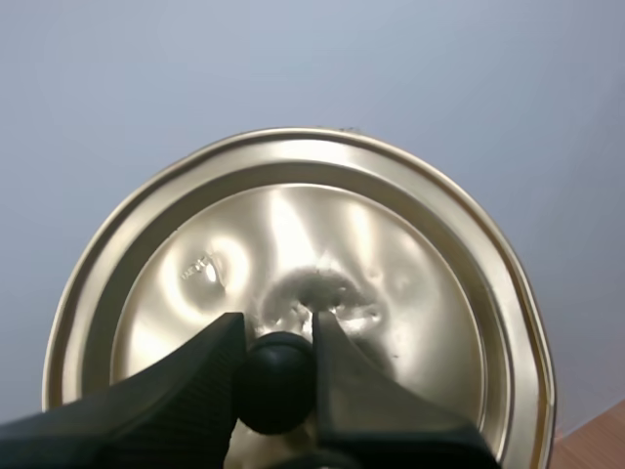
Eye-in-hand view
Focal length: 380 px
Operator: distance camera pixel (26, 86)
Robot: It's about 29.2 cm away.
Operator: Camera distance of pixel (73, 87)?
Robot: The camera is 29.8 cm from pixel (73, 87).
Operator: So how far away from us is pixel (161, 19) in this picture?
Robot: It's about 29.7 cm away.
